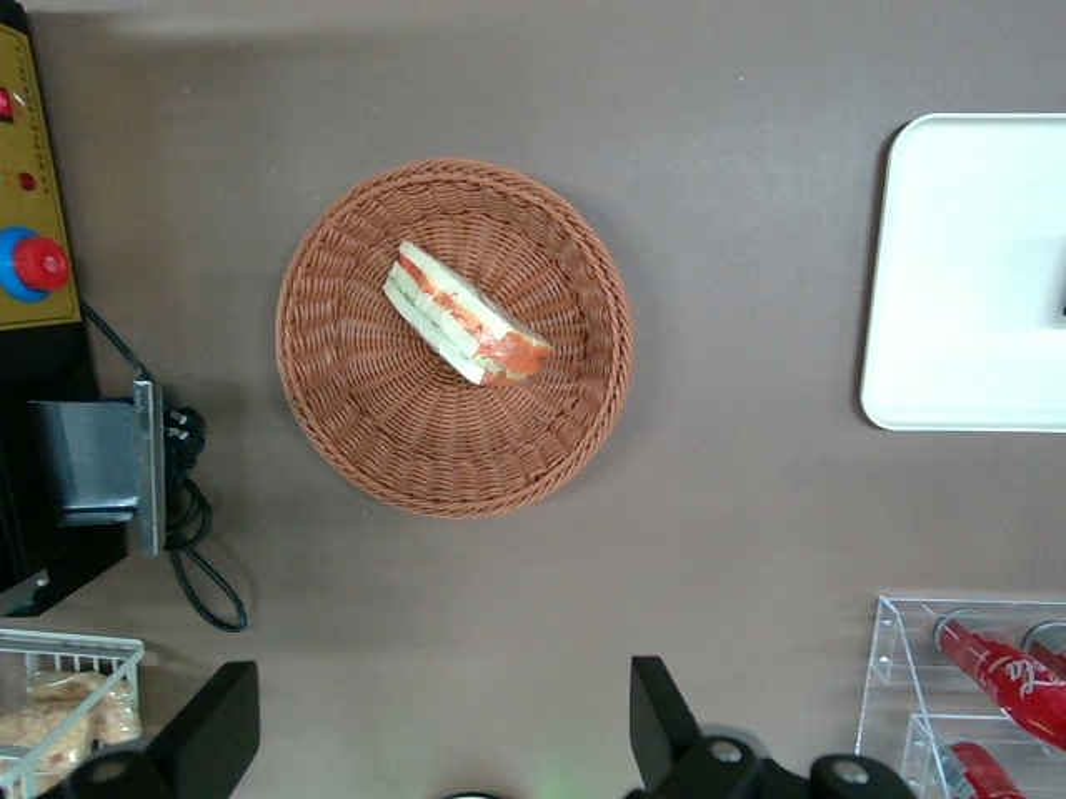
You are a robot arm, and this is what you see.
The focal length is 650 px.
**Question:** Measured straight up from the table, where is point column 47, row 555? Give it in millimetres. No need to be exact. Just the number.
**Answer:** 98

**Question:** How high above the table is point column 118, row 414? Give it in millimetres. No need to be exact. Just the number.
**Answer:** 72

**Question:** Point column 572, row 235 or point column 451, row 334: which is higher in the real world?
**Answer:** point column 451, row 334

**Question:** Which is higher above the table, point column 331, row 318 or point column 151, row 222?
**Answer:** point column 331, row 318

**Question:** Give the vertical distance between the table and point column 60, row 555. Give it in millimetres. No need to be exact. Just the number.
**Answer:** 86

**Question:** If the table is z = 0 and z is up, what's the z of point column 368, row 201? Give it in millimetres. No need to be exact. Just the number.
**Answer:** 48

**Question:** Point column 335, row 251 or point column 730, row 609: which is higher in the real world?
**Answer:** point column 335, row 251

